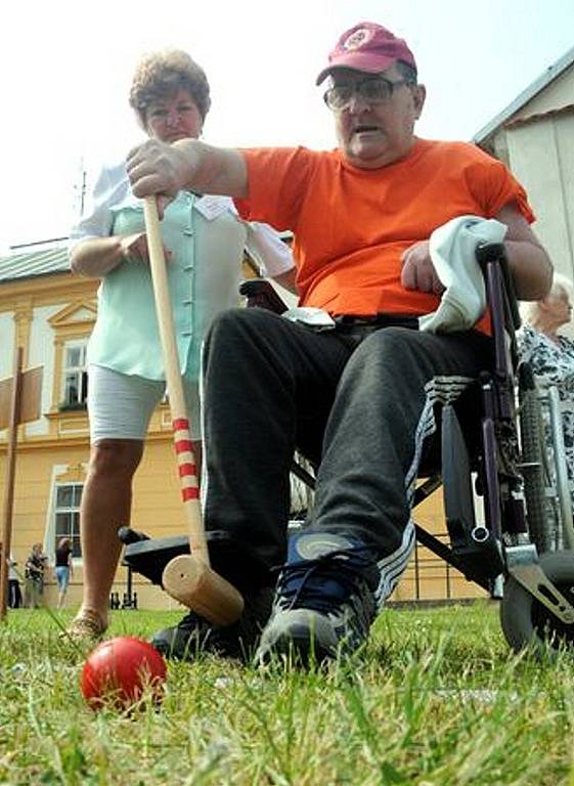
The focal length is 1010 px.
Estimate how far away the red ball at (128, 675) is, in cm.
126.8
